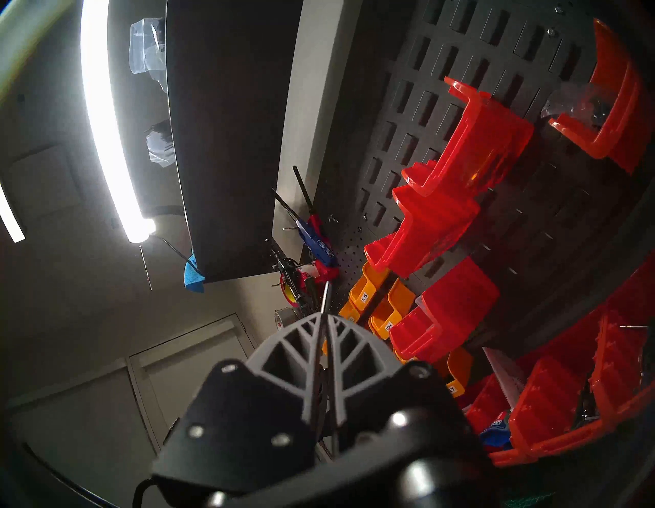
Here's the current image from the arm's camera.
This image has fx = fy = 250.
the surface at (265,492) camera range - 4 cm
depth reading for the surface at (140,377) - 190 cm
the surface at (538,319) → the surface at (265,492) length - 43 cm
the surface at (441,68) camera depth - 32 cm
